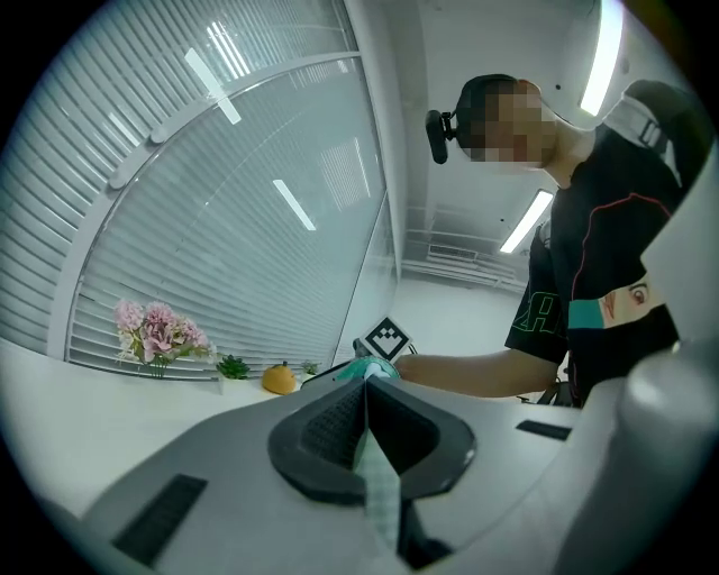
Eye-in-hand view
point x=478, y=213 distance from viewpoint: 238 centimetres
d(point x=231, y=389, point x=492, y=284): 391 centimetres
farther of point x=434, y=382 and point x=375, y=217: Point x=375, y=217
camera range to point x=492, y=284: 290 centimetres
